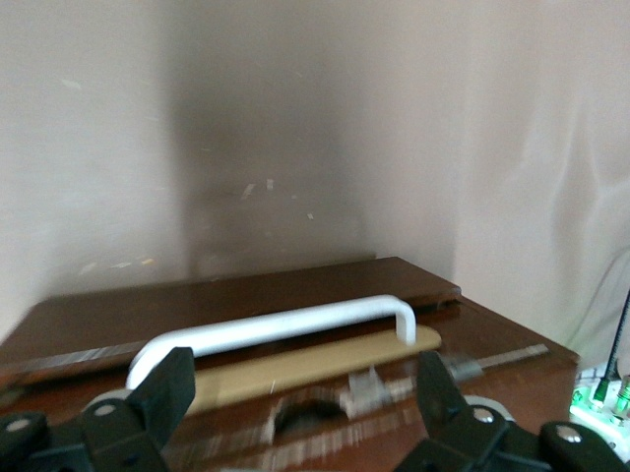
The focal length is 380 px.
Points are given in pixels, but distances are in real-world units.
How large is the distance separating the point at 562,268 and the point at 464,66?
0.32 m

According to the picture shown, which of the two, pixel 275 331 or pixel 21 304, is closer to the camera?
pixel 275 331

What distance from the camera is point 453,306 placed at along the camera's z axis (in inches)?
11.64

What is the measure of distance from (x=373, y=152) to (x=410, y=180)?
0.05 meters

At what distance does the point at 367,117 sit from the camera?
0.37 meters

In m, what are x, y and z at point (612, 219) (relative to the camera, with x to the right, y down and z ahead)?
(0.421, -0.029, 0.540)

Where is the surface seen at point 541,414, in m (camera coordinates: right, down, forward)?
(0.134, 0.105, 0.227)

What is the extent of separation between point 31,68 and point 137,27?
0.262 ft

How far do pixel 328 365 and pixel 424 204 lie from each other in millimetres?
253

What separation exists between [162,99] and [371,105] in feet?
0.62

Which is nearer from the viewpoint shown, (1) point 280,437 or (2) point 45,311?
(1) point 280,437

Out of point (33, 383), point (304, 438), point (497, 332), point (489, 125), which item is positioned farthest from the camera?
point (489, 125)

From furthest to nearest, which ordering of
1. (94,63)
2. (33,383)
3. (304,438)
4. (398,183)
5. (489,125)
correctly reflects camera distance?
(489,125), (398,183), (94,63), (33,383), (304,438)

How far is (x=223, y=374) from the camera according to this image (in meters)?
0.21

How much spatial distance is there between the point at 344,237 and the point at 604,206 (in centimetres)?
40.2

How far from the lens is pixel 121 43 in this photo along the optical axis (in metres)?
0.28

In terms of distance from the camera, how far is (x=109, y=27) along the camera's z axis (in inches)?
11.04

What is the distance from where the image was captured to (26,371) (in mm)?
210

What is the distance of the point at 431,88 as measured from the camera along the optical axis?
1.270ft

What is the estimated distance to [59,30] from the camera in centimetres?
27.1

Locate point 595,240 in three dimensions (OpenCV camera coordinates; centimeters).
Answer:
(39.3, 0.0, 53.6)

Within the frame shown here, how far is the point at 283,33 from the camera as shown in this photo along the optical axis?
325 mm

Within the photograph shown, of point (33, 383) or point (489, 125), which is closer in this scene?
point (33, 383)
